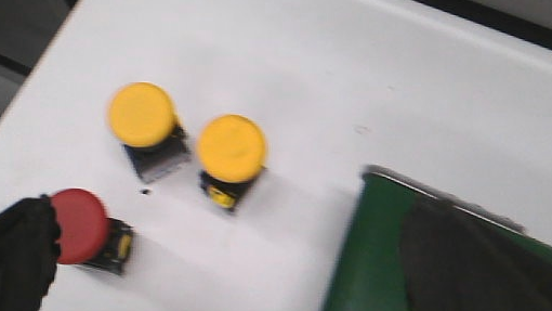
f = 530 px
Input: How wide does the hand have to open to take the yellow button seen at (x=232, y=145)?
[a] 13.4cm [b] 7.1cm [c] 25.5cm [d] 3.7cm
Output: [d] 3.7cm
